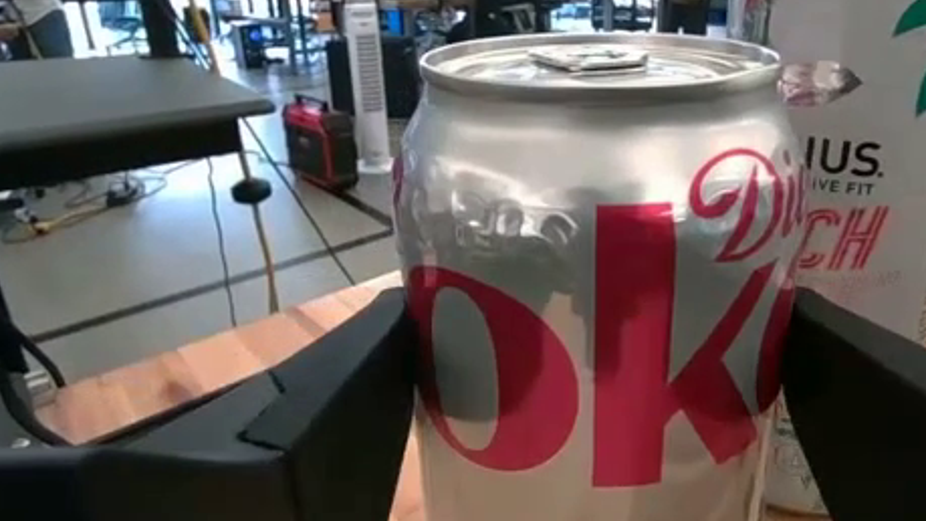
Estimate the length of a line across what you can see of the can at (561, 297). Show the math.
True size ~ 5.6 cm
Edge pixels: (408, 297), (791, 297)
Size in pixels = 791 - 408 = 383 px
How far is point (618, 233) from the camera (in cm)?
8.1
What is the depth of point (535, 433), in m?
0.09
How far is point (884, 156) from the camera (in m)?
0.13
